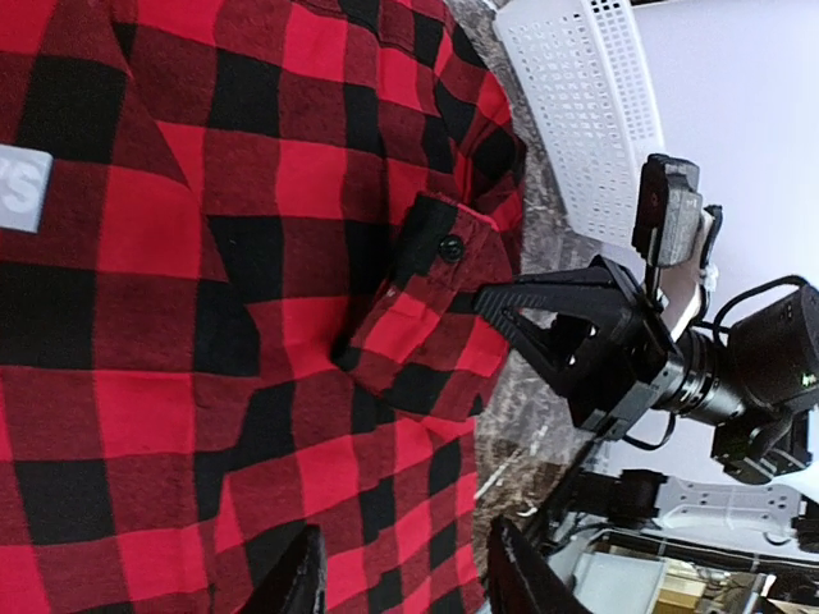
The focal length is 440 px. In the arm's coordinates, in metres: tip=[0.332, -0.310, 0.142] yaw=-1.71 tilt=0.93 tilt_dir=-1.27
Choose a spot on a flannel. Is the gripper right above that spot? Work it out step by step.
Flannel: at (248, 354)
Where the gripper would land: (205, 435)
Gap right in the picture ≈ 0.019 m
Gap up in the picture ≈ 0.032 m
Picture right, in the arm's axes = (cos(yaw), sin(yaw)) = (cos(-1.71), sin(-1.71)) = (-0.139, -0.990)
Picture up, in the arm's axes = (-sin(yaw), cos(yaw)) = (0.990, -0.139)
Move = gap right × picture right + gap up × picture up = 0.019 × (-0.139, -0.990) + 0.032 × (0.990, -0.139) = (0.029, -0.023) m
New position = tip + move = (0.332, -0.310) + (0.029, -0.023) = (0.361, -0.333) m
Length of the move = √(0.029² + (-0.023)²) = 0.037 m
Lined up (within 0.02 m)? 0.037 ≥ 0.02, so no
